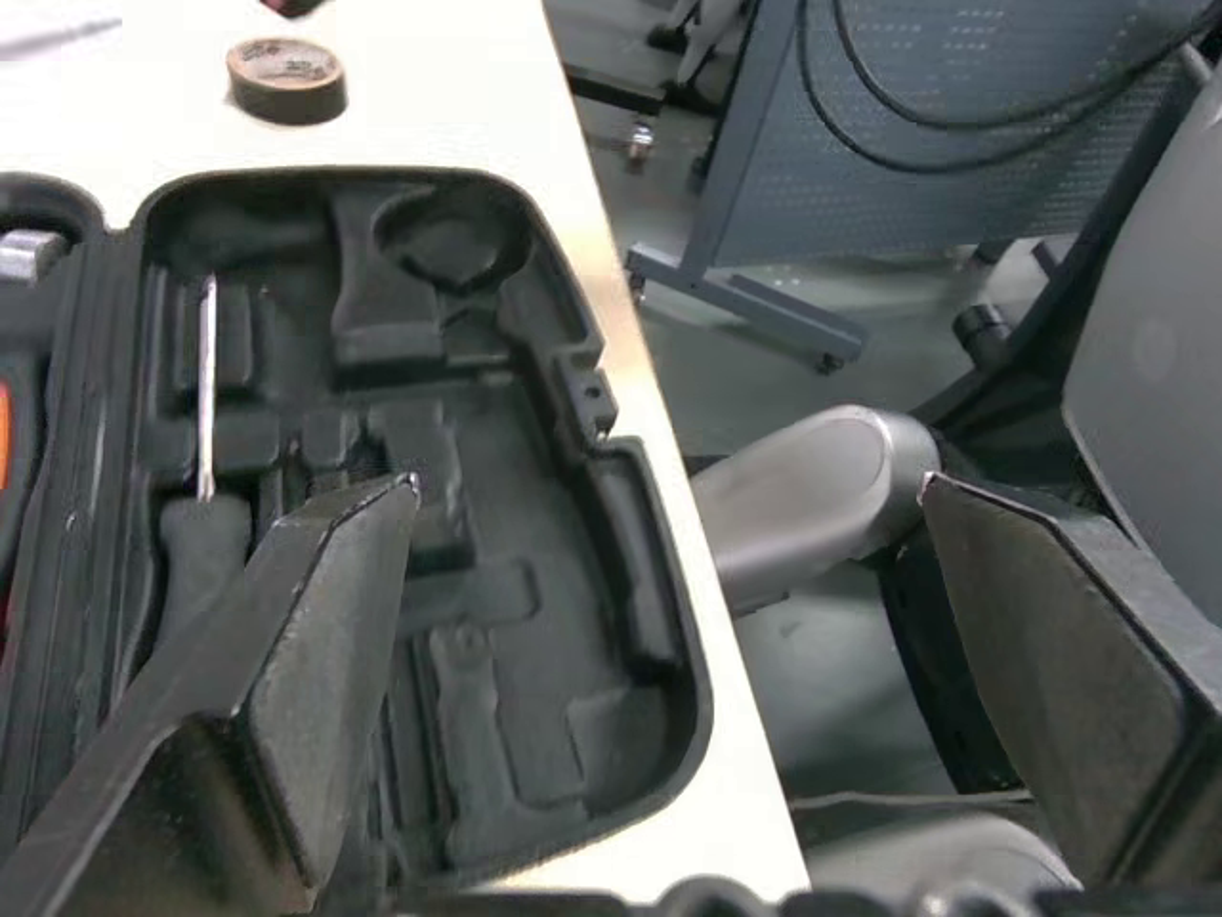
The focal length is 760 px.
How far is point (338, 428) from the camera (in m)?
0.22
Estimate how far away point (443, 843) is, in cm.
16.6
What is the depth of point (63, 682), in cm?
16.4
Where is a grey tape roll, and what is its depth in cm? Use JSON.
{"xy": [287, 73], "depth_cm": 34.3}
